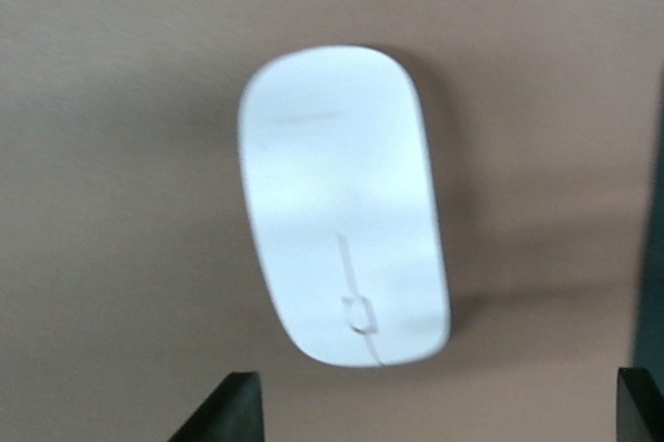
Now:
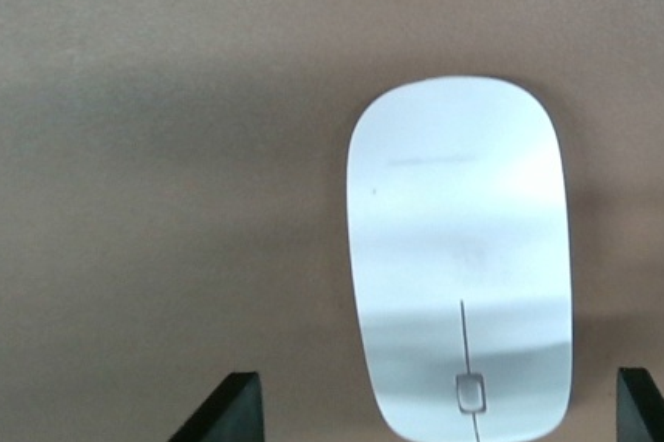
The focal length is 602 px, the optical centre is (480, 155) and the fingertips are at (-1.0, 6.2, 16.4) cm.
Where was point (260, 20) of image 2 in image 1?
[165, 7]
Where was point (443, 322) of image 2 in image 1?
[330, 256]
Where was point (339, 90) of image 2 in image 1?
[235, 64]
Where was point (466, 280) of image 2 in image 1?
[346, 218]
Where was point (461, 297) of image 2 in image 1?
[342, 232]
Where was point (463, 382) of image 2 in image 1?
[355, 306]
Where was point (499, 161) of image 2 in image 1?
[363, 114]
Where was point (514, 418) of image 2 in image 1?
[405, 337]
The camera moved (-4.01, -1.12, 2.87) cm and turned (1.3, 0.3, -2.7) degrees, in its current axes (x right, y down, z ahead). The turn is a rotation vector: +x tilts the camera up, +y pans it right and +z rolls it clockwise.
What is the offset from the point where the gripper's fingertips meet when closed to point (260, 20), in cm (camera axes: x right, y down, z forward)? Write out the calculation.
Same point in image 1: (165, 7)
Lens distortion: small
With the camera's turn undone = (165, 7) rotated by (-1.3, -0.3, 2.7) degrees = (170, 6)
Shift in x = 170 - 260 = -90 px
Pixels from centre = 170 - 480 = -310 px
Depth = (focal length · move right - pixels from centre · move ahead) / shift = (602 · (-4.01) - (-310) · 2.87) / (-90) = (-2414.02 - (-889.7)) / (-90) = -1524.32 / (-90) = 16.9 cm
Right of the camera = (x - centre x) · depth / focal length = (260 - 480) · 16.9 / 602 = -6.2 cm
Down from the camera = (y - centre y) · depth / focal length = (20 - 155) · 16.9 / 602 = -3.8 cm
Offset = (right, down, depth) - fingertips = (-6.2, -3.8, 16.9) - (-1.0, 6.2, 16.4) = (-5.2, -10.0, 0.5) cm
Would the fingertips close on that exact spot? no
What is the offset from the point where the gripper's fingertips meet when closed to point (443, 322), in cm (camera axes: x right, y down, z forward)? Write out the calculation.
Same point in image 1: (330, 256)
Lens distortion: small
With the camera's turn undone = (330, 256) rotated by (-1.3, -0.3, 2.7) degrees = (321, 263)
Shift in x = 321 - 443 = -122 px
Pixels from centre = 321 - 480 = -159 px
Depth = (focal length · move right - pixels from centre · move ahead) / shift = (602 · (-4.01) - (-159) · 2.87) / (-122) = (-2414.02 - (-456.33)) / (-122) = -1957.69 / (-122) = 16.0 cm
Right of the camera = (x - centre x) · depth / focal length = (443 - 480) · 16.0 / 602 = -1.0 cm
Down from the camera = (y - centre y) · depth / focal length = (322 - 155) · 16.0 / 602 = 4.4 cm
Offset = (right, down, depth) - fingertips = (-1.0, 4.4, 16.0) - (-1.0, 6.2, 16.4) = (0.0, -1.8, -0.4) cm
Would the fingertips close on that exact spot? maybe
